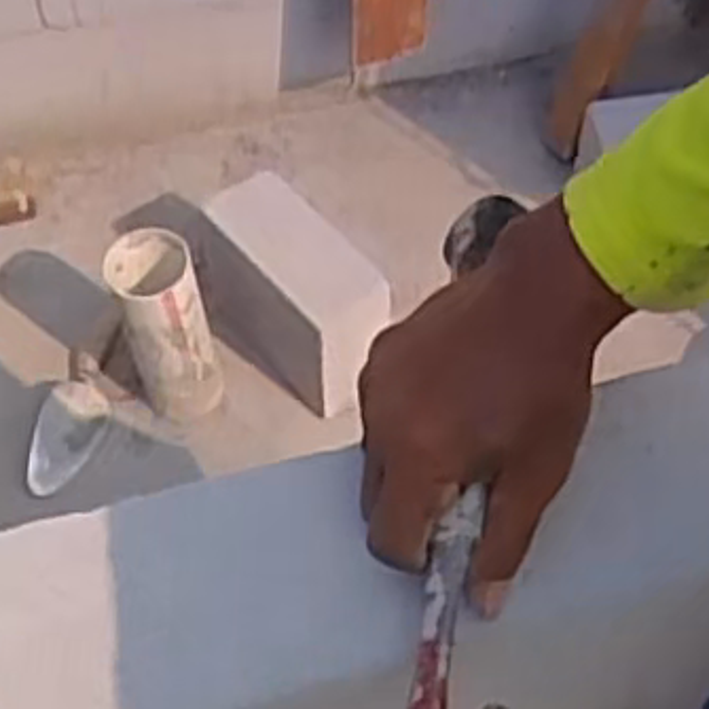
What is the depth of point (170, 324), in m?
1.383
